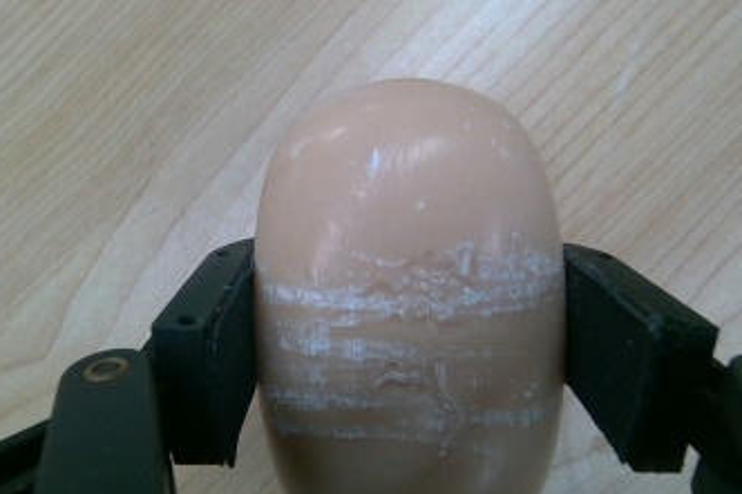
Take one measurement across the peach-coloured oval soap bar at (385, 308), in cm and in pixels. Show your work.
True size ≈ 4.8 cm
Endpoints: (258, 308), (562, 308)
Size in the image = 562 - 258 = 304 px
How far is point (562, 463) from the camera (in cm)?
13.3
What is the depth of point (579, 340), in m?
0.080
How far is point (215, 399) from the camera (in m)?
0.068
